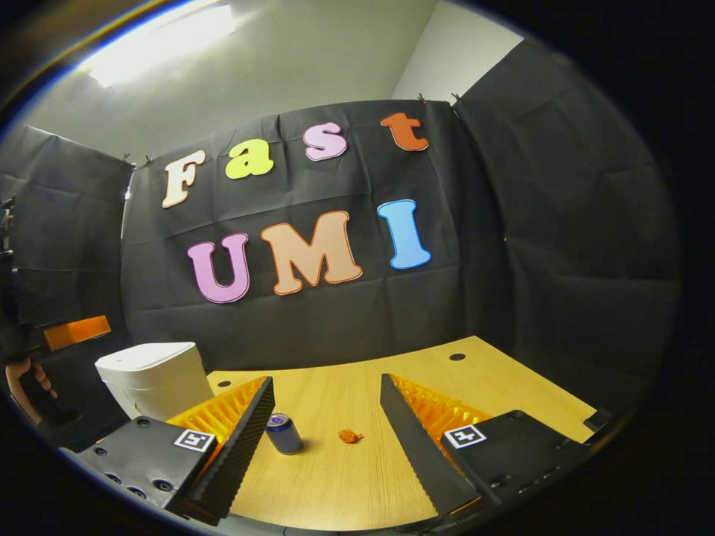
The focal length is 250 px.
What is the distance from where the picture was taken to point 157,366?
0.998ft

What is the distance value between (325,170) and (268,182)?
0.819 ft

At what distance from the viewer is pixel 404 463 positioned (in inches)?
11.41

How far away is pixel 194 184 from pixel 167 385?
3.443ft

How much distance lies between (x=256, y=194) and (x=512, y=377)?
3.885 feet

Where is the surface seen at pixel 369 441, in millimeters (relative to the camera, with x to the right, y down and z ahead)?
(41, 392, 377)

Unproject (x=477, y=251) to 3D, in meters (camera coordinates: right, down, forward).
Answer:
(0.531, -0.091, 0.991)

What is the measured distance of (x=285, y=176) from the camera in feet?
3.172

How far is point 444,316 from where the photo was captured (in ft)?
3.118

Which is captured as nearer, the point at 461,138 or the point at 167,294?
the point at 167,294

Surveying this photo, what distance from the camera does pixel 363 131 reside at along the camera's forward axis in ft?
3.333

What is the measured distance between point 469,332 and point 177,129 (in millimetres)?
2082

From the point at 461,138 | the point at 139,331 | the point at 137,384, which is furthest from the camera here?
the point at 461,138

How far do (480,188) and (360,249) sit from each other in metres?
0.695

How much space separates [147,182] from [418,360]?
5.460ft

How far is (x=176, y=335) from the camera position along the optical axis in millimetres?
859

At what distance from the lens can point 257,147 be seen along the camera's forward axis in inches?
38.44

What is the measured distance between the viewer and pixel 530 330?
0.908 metres

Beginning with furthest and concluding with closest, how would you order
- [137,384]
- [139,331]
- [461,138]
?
[461,138] → [139,331] → [137,384]

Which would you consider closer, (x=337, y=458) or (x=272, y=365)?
(x=337, y=458)

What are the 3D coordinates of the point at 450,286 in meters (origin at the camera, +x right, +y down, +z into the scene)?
(0.384, 0.075, 0.961)

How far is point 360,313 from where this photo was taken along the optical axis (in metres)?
0.928
